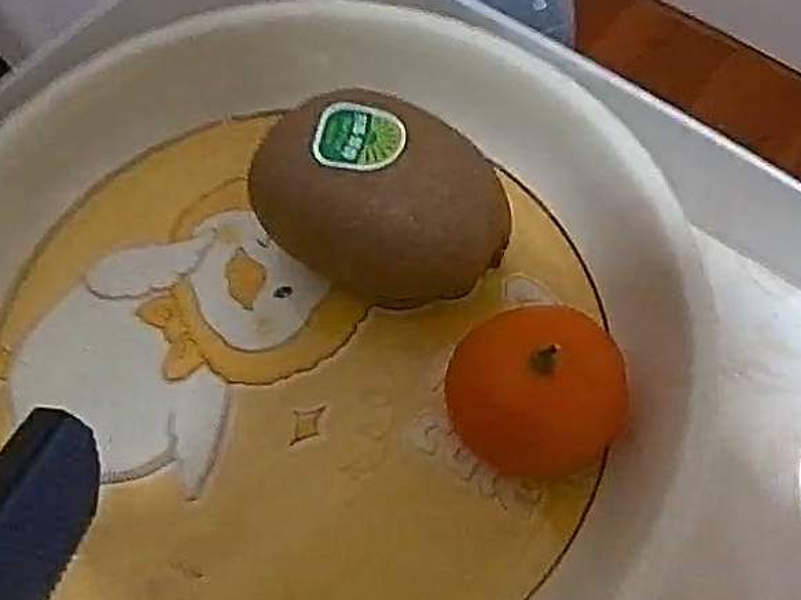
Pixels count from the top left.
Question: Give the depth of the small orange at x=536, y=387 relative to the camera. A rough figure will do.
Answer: Approximately 7 inches.

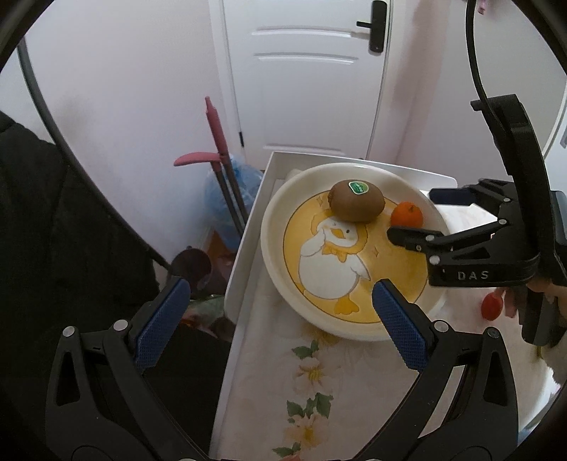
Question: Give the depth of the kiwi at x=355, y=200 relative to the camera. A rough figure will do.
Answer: Approximately 8 inches.

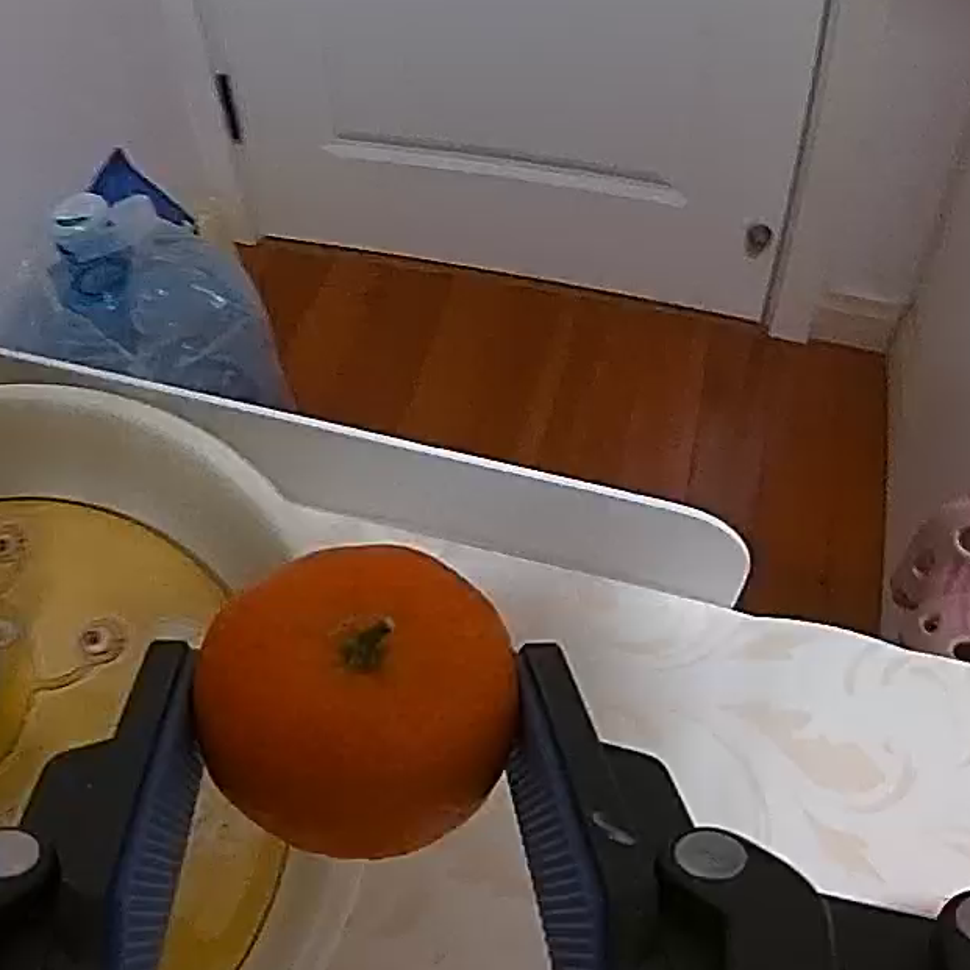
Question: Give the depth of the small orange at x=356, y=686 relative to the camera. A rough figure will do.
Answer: Approximately 4 inches.

